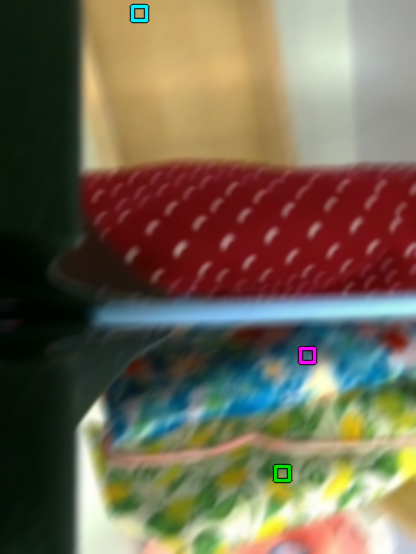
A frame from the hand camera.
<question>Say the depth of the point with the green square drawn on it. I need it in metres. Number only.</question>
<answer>0.329</answer>
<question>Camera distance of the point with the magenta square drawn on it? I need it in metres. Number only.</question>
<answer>0.301</answer>
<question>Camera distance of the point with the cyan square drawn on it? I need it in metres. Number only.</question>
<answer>0.576</answer>
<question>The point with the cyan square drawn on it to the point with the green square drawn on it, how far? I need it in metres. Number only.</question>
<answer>0.516</answer>
